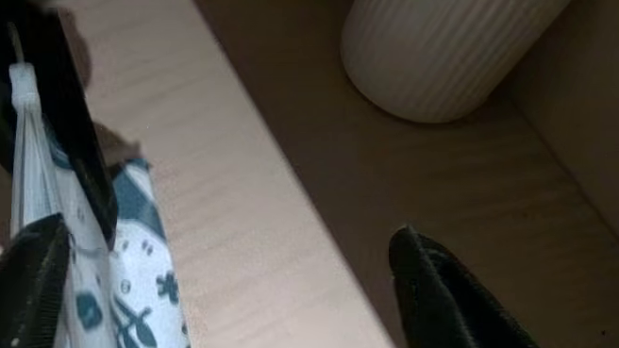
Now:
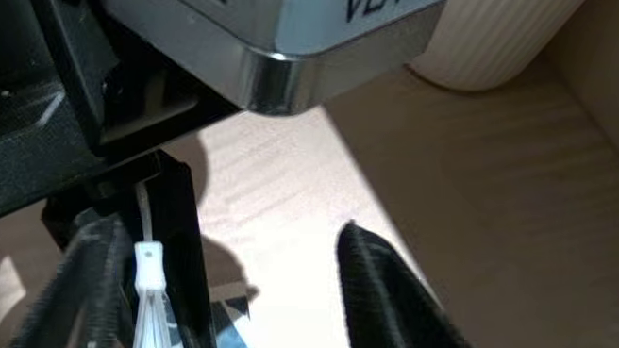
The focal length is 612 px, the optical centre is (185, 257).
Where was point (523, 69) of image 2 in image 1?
[482, 101]
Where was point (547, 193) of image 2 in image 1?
[509, 232]
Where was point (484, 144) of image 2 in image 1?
[443, 179]
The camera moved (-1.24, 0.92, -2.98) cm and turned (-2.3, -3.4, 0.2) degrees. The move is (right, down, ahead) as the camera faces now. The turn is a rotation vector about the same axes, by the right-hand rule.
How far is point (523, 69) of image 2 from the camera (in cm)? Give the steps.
Match in image 1: (482, 101)
Lens distortion: small
Corrected for the turn = (482, 101) rotated by (2.3, 3.4, -0.2) degrees = (531, 68)
Shift in x = 531 − 523 = 8 px, too small to triangulate
Depth by eye ≈ 35.6 cm
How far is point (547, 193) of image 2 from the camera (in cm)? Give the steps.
Match in image 1: (509, 232)
Lens distortion: small
Corrected for the turn = (509, 232) rotated by (2.3, 3.4, -0.2) degrees = (558, 205)
Shift in y = 205 − 193 = 12 px
Pixels from centre = 205 − 257 = -52 px
Depth = (focal length × move down − pixels from centre × move ahead) / shift = (612 × 0.92 − (-52) × (-2.98)) / 12 = (563.04 − 154.96) / 12 = 408.08 / 12 = 34.0 cm
